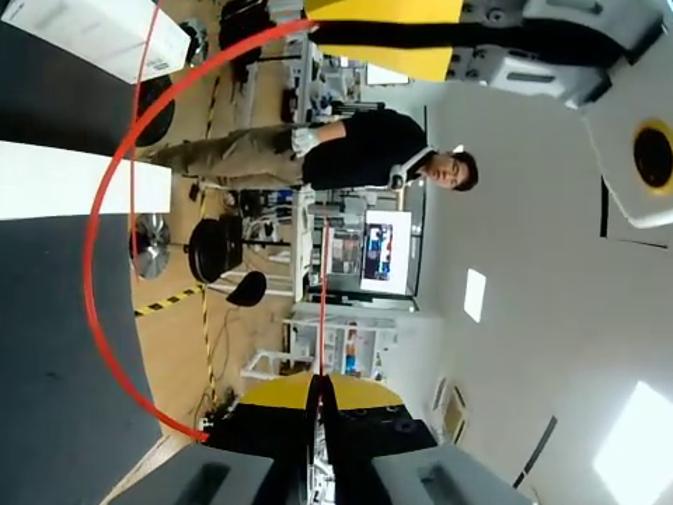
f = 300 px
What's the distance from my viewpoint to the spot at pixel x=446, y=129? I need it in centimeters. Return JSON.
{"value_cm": 484.3}
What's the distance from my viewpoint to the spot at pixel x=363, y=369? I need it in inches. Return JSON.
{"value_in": 181.9}
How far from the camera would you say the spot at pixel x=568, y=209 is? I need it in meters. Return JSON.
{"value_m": 1.658}
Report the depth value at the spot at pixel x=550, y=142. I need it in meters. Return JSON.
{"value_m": 1.830}
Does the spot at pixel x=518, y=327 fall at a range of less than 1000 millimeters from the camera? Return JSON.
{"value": false}
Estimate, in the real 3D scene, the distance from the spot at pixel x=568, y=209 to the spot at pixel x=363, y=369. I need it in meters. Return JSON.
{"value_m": 3.914}
